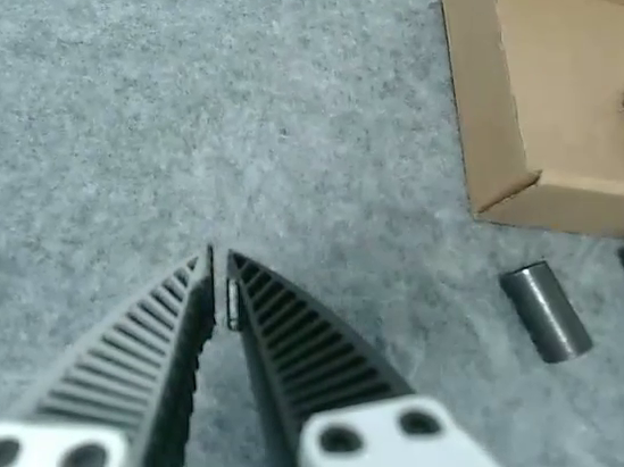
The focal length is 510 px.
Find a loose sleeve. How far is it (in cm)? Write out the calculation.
Location: (546, 311)
Opposite edges: (524, 325), (567, 300)
Span in the image = √((567 − 524)² + (325 − 300)²) = 50 px
True span ≈ 1.7 cm
Distance = focal length × true span ÷ span in the image = 510 × 1.7 ÷ 50 = 17.3 cm
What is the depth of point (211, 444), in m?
0.158
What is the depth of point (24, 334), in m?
0.158
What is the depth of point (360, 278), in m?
0.187
